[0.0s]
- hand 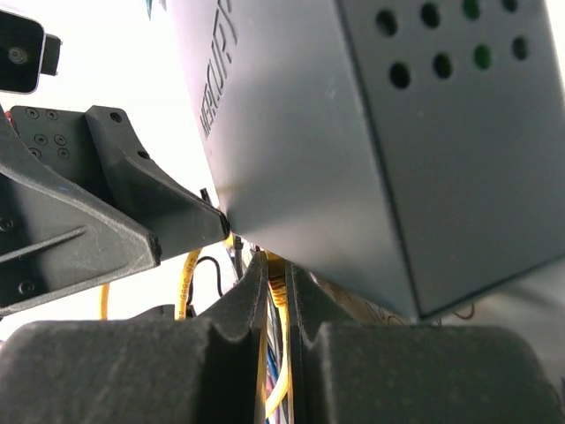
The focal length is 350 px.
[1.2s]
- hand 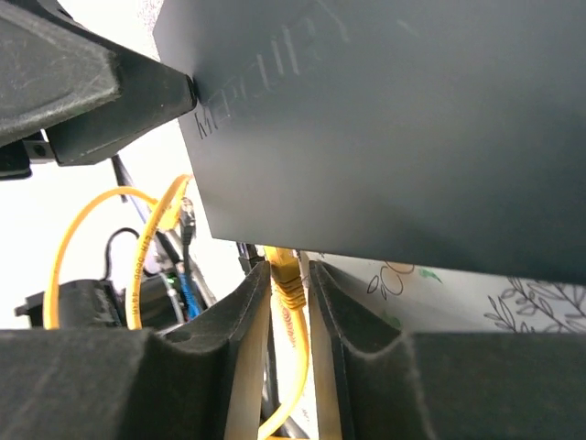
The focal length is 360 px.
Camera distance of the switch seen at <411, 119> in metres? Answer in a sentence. It's roughly 0.060 meters from the lens.
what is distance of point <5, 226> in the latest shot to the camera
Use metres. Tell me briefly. 0.562 meters from the camera.
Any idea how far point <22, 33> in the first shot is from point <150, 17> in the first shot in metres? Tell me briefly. Roughly 0.358 meters in a straight line.
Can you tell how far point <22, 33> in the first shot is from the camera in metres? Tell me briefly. Roughly 0.187 meters from the viewpoint.
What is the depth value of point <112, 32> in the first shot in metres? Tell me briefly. Maybe 0.491 meters.
